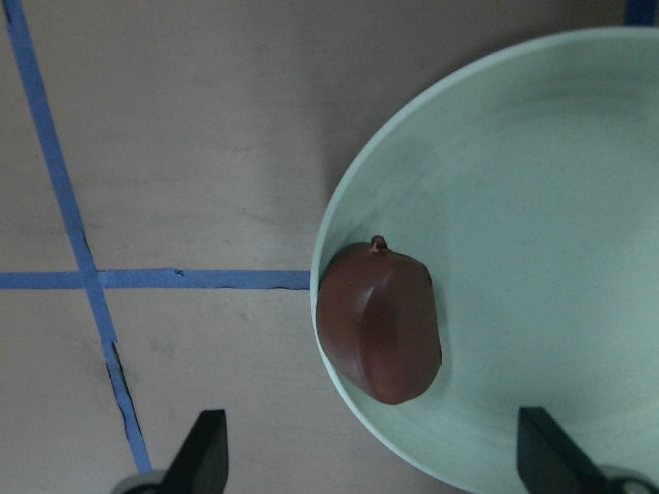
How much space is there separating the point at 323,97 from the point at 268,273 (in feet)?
0.277

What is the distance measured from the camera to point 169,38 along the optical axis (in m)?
0.191

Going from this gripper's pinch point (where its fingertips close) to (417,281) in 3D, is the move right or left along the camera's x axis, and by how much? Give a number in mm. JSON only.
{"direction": "right", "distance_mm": 19}

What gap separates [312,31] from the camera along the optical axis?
18.1 cm

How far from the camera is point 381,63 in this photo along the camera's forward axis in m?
0.180

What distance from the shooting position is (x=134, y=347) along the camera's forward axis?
0.840ft

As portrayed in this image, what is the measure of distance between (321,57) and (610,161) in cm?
11.5

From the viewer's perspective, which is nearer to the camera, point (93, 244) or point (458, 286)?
point (458, 286)

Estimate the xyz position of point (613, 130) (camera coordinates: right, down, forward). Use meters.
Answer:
(0.101, -0.042, 0.171)

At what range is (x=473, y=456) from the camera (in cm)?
22.5

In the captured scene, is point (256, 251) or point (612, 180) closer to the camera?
point (612, 180)

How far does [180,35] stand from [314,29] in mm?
55

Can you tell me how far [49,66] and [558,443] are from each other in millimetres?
235

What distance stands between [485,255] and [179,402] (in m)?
0.184

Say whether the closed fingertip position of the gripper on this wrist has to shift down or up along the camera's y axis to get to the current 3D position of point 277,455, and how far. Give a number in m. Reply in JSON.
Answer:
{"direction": "down", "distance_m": 0.060}

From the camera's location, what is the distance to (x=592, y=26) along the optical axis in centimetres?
16.4

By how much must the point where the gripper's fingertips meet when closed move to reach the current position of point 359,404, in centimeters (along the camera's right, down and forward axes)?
(0.0, 1.3, 5.3)

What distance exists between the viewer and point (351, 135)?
19.3 cm

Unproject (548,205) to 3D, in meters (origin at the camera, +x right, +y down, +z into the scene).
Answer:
(0.084, -0.016, 0.187)

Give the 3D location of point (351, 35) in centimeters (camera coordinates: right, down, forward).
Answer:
(0.7, -7.9, 17.9)

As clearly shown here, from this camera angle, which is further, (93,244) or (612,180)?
(93,244)

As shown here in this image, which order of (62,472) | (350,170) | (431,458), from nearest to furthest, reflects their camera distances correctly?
(350,170), (431,458), (62,472)

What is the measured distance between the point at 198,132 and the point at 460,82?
0.363ft

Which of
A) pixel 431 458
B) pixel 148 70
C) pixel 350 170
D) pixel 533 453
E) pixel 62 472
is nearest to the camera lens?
pixel 533 453

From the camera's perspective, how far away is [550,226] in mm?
190

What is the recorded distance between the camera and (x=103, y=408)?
0.278m

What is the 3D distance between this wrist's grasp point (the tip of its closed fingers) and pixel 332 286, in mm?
51
